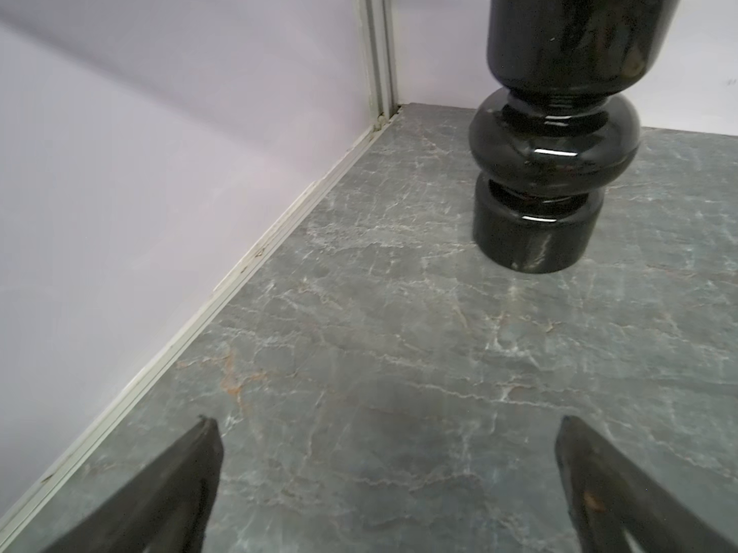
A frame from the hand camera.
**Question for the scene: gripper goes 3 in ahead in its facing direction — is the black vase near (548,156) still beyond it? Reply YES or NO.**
YES

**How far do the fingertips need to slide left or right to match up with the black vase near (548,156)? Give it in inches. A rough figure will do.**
Right 4 in

